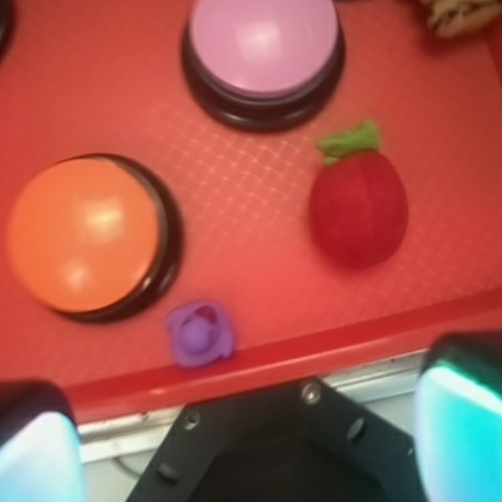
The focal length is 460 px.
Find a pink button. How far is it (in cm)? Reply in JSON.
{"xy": [263, 28], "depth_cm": 22.0}
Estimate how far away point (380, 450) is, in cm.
21.9
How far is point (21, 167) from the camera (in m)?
0.249
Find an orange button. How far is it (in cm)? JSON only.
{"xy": [85, 220], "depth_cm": 21.1}
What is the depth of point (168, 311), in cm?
23.7
